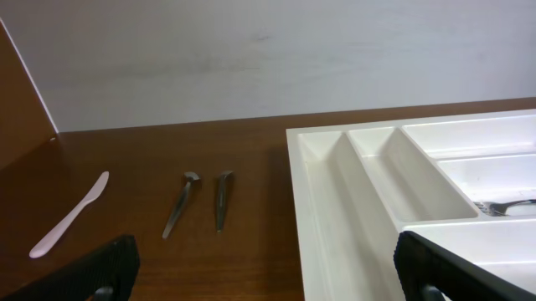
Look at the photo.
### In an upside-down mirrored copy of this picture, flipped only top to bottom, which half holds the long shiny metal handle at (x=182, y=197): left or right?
Left

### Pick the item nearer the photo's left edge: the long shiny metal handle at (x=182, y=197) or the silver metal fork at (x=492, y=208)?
The long shiny metal handle

